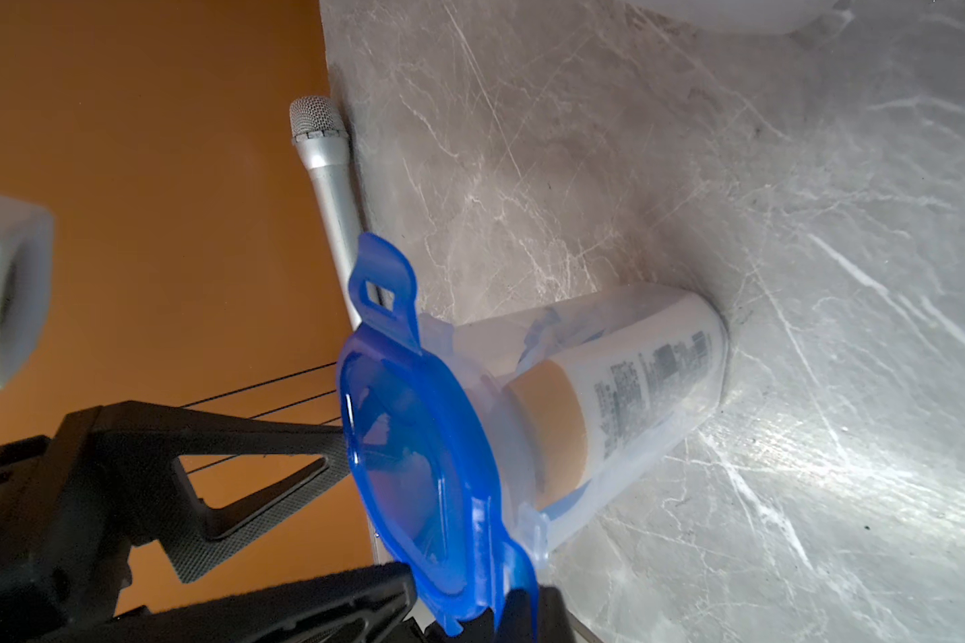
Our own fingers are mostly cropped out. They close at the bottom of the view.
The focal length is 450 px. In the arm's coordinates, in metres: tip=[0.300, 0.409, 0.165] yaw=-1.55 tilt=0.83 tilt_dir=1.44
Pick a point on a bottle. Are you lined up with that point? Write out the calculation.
Bottle: pixel (635, 372)
Where the gripper would land, going straight down: (798, 397)
Gap right in the image ≈ -0.033 m
Gap up in the image ≈ 0.020 m
Image right, in the arm's axes = (cos(yaw), sin(yaw)) = (cos(-1.55), sin(-1.55)) = (0.021, -1.000)
Image up, in the arm's axes = (-sin(yaw), cos(yaw)) = (1.000, 0.021)
Move = gap right * image right + gap up * image up = -0.033 * (0.021, -1.000) + 0.020 * (1.000, 0.021) = (0.019, 0.033) m
New position = tip + move = (0.300, 0.409) + (0.019, 0.033) = (0.319, 0.442) m
Length of the move = sqrt(0.019^2 + 0.033^2) = 0.038 m
Lined up (within 0.02 m)? 0.038 >= 0.02, so no
